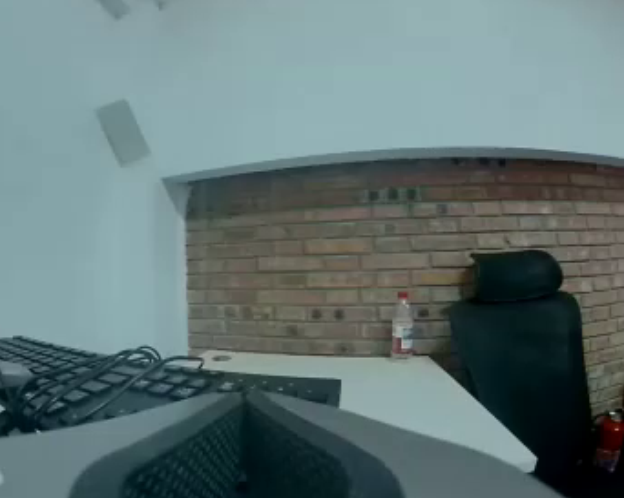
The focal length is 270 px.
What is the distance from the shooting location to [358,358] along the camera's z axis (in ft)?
3.586

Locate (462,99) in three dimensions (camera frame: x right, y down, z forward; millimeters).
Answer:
(598, -569, 985)

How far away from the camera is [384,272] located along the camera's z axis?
1153mm

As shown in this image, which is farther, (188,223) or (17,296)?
(188,223)

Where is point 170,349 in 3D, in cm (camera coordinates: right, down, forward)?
(-61.8, 45.2, 107.1)

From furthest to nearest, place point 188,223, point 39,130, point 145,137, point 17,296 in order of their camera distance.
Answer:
point 188,223 > point 145,137 > point 39,130 > point 17,296

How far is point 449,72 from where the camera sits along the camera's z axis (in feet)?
3.261

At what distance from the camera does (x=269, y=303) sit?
3.872 ft

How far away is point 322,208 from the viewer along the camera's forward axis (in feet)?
3.966

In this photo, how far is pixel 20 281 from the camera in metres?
0.552

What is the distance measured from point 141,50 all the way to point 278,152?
3.031 feet

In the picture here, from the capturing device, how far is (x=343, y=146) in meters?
1.023

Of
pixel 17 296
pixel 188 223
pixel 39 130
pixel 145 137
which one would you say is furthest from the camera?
pixel 188 223

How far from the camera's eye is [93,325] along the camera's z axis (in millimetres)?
816

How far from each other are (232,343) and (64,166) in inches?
40.41

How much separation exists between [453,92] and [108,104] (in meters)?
1.377

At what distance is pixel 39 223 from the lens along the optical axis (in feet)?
2.078

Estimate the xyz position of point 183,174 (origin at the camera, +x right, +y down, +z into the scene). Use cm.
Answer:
(-55.1, -33.9, 110.2)

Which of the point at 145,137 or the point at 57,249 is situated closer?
the point at 57,249

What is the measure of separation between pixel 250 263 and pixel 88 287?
0.692m

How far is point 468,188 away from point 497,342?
65.9 centimetres

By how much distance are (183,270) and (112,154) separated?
0.639 m

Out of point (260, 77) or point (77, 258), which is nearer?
point (77, 258)
